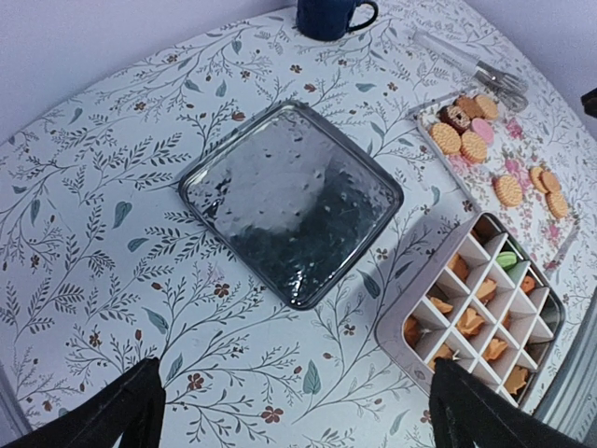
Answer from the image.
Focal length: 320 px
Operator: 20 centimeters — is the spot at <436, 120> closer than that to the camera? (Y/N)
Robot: N
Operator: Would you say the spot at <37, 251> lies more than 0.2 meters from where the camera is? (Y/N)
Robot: Y
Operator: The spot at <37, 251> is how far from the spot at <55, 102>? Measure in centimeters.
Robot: 21.2 centimeters
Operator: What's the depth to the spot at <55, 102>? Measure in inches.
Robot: 13.0 inches
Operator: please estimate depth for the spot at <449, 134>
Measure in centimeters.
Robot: 38.6 centimeters
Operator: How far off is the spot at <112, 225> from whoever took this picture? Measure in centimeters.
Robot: 29.1 centimeters
